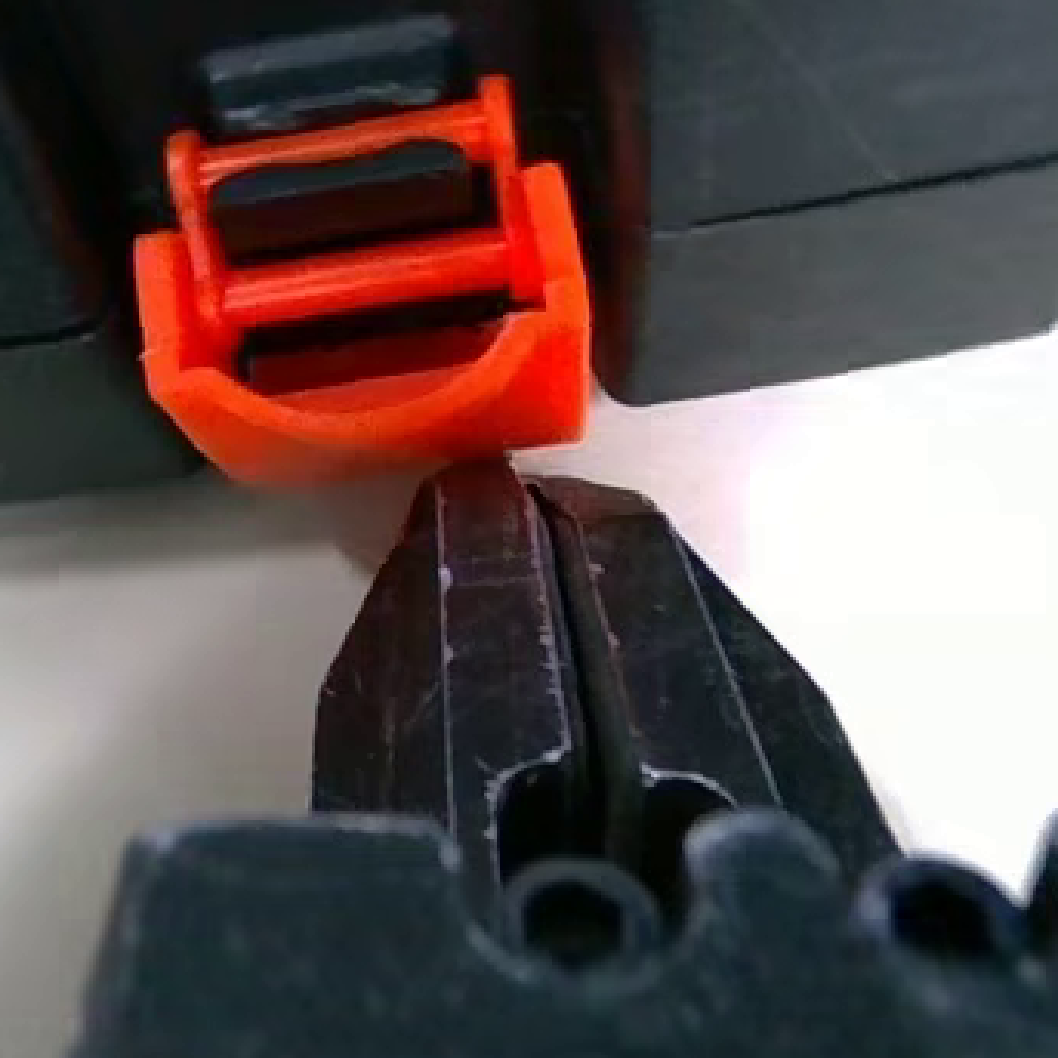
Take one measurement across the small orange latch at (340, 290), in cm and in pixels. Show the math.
Actual span ≈ 2.6 cm
Endpoints: (143, 323), (578, 251)
Apparent span = √((578 - 143)² + (323 - 251)²) = 441 px
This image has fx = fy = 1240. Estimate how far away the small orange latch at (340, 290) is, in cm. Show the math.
Depth = focal length × actual span / apparent span = 1240 × 2.6 / 441 = 7.3 cm
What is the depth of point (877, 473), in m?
0.110
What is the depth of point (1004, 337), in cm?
9.8
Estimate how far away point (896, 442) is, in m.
0.111
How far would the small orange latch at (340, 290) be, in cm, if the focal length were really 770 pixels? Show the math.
Depth = focal length × actual span / apparent span = 770 × 2.6 / 441 = 4.5 cm
